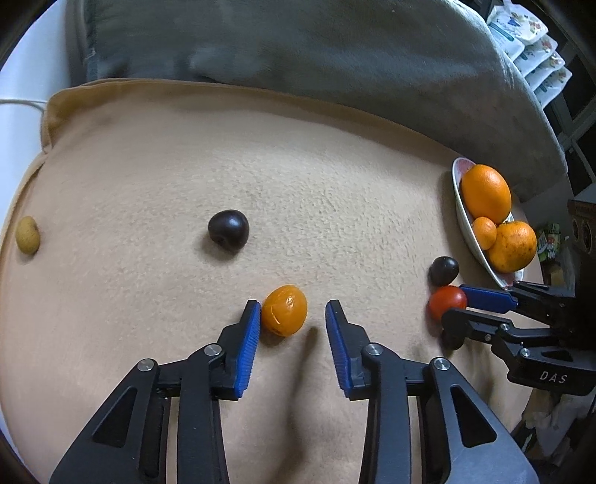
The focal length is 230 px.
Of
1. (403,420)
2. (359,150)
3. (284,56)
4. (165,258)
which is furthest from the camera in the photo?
(359,150)

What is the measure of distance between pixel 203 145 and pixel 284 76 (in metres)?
0.10

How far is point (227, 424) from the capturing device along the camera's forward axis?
9.5 cm

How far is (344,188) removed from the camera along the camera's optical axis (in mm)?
174

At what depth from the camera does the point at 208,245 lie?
0.428 feet

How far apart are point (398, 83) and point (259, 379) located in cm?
25.4

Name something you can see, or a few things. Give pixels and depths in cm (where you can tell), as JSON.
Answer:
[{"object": "small tan fruit", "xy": [27, 235]}, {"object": "small orange fruit", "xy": [284, 309], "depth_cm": 11.4}, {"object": "tan blanket", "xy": [186, 167], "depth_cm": 14.4}]

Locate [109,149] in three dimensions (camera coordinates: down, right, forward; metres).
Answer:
(-0.081, -0.152, 0.130)

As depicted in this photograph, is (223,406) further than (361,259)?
No

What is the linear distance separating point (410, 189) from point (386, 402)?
0.20 m

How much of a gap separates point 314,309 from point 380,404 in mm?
85

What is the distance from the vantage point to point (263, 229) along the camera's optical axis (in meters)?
0.14

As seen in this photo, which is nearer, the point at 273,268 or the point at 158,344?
the point at 158,344

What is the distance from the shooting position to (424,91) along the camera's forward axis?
15.5cm

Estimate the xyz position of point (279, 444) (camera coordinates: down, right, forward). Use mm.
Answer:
(114, -8, 96)

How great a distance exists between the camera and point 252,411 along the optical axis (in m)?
0.10

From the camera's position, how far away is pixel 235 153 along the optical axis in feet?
0.52

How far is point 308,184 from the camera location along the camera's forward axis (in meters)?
0.17
